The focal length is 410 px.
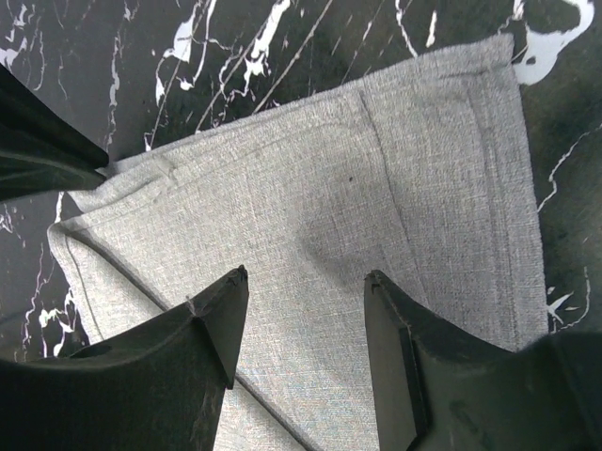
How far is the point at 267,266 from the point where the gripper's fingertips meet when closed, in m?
0.049

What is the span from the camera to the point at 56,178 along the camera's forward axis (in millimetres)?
222

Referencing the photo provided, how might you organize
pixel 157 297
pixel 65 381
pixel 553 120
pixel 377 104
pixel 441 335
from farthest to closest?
pixel 157 297 > pixel 377 104 > pixel 553 120 > pixel 441 335 > pixel 65 381

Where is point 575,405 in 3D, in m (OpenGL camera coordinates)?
(0.021, -0.014, -0.030)

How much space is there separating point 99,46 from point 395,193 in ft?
0.644

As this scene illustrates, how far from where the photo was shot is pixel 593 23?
0.113m

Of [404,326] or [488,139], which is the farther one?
[488,139]

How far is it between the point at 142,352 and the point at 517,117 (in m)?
0.126

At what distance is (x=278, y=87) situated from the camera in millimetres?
177

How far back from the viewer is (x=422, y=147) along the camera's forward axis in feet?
0.482

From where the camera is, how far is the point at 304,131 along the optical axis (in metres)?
0.173

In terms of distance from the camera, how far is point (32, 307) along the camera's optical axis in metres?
0.357

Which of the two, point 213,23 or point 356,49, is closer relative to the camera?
point 356,49

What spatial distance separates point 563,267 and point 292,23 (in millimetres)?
138

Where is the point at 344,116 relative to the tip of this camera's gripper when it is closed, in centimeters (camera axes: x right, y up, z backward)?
(1.7, 6.2, -1.2)

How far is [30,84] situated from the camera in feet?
0.953

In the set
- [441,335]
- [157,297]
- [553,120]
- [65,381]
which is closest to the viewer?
[65,381]

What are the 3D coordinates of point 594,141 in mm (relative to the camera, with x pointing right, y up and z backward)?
(88, 25, -117)

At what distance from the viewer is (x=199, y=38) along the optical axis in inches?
7.75

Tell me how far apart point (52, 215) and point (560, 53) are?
1.067ft

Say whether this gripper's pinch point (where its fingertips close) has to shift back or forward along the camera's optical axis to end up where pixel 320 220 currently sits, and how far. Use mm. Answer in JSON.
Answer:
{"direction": "forward", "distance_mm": 26}

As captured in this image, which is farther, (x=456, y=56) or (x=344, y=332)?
(x=344, y=332)

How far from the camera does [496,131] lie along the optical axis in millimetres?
132

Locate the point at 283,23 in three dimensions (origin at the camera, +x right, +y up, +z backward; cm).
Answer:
(-0.7, 8.4, -17.0)

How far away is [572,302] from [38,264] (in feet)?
1.195

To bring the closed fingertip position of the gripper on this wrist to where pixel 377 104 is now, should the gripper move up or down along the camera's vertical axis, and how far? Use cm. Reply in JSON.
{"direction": "up", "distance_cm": 6.5}
